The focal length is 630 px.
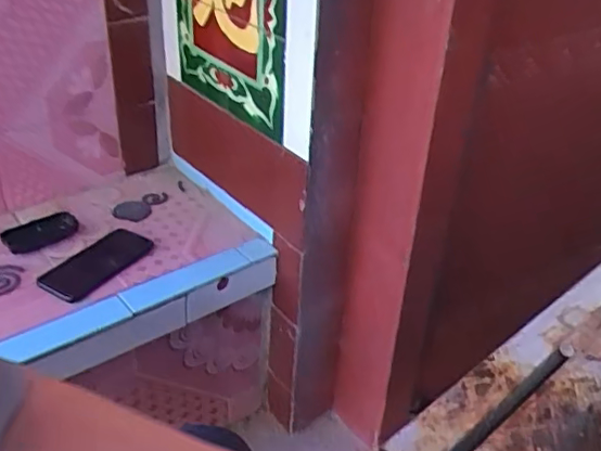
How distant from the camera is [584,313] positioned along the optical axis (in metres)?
0.608

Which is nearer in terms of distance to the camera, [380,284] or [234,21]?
[234,21]

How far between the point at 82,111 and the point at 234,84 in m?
0.281

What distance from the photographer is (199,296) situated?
2.979ft

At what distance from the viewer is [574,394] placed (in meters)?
0.499

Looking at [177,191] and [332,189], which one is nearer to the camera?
[332,189]

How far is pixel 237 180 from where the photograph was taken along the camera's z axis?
124.6 cm

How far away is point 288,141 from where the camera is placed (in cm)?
86.9

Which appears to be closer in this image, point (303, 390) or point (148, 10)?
point (148, 10)

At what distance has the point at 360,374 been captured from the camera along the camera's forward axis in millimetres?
1128

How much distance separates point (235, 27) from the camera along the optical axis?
0.836 metres

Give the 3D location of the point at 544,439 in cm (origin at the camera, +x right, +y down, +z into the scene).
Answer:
(17.8, 15.6, 45.8)

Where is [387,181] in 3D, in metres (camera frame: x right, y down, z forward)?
(0.132, -0.066, 0.949)

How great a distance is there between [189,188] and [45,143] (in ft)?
0.802

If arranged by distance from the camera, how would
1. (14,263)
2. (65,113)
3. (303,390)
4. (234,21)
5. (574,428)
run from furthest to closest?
(303,390)
(65,113)
(14,263)
(234,21)
(574,428)

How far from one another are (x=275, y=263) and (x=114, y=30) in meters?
0.447

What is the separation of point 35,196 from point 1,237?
0.109 m

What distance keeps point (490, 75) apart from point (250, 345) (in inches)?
22.79

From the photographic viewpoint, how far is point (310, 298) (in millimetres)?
1077

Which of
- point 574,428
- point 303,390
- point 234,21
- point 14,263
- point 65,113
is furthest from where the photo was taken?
point 303,390

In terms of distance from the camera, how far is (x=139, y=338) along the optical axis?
88.2cm

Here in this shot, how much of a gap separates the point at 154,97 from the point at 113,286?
342 mm

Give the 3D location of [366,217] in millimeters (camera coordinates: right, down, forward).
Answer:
(99, -12, 947)
